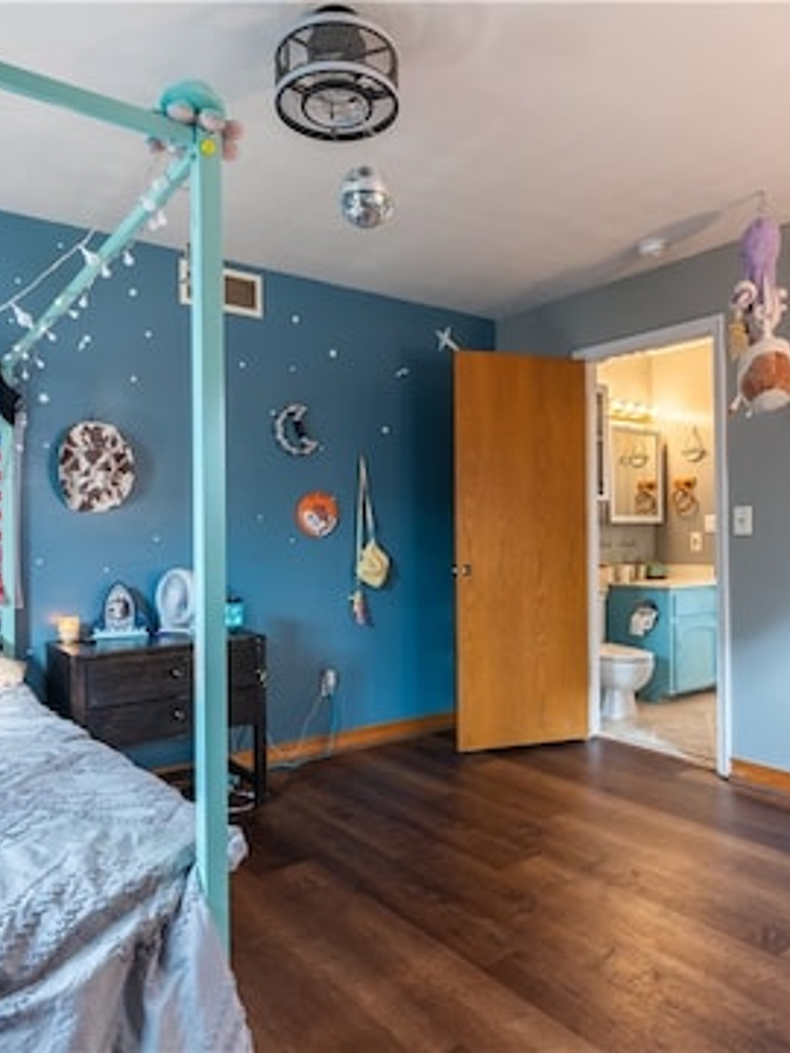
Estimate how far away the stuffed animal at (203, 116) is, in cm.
121.1
